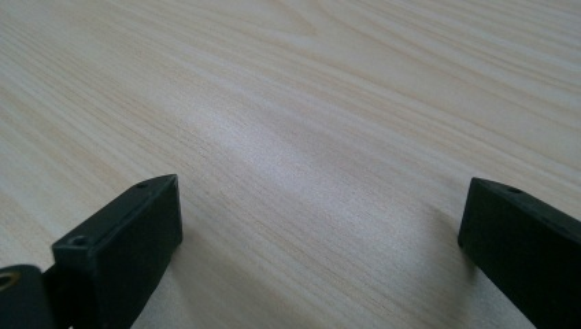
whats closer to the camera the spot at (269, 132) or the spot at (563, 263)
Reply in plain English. The spot at (563, 263) is closer.
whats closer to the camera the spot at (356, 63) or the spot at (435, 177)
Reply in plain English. The spot at (435, 177) is closer.
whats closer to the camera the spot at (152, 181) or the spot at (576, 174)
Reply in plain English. The spot at (152, 181) is closer.
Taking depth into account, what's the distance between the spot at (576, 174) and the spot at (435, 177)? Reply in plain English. My estimate is 5.2 cm.
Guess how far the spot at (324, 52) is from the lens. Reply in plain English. The camera is 13.8 cm from the spot at (324, 52).
